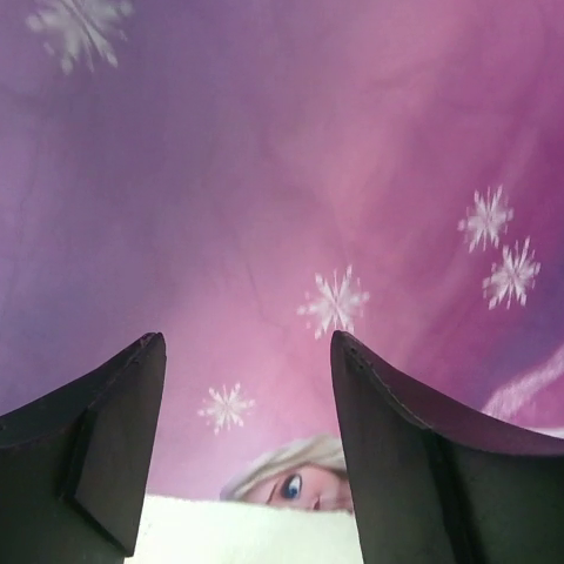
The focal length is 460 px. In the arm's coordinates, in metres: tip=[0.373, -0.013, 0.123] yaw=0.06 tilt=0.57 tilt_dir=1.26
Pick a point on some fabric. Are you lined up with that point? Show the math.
Fabric: at (241, 179)
Going straight down, the gripper lands at: (205, 258)
Offset right in the picture ≈ 0.019 m
Offset up in the picture ≈ 0.040 m
Picture right, in the arm's axes = (cos(yaw), sin(yaw)) = (cos(0.06), sin(0.06)) = (0.998, 0.060)
Picture up, in the arm's axes = (-sin(yaw), cos(yaw)) = (-0.060, 0.998)
Move = offset right * picture right + offset up * picture up = 0.019 * (0.998, 0.060) + 0.040 * (-0.060, 0.998) = (0.017, 0.041) m
New position = tip + move = (0.373, -0.013) + (0.017, 0.041) = (0.390, 0.028) m
Distance to move = sqrt(0.017^2 + 0.041^2) = 0.044 m
Lined up (within 0.02 m)? 0.044 >= 0.02, so no
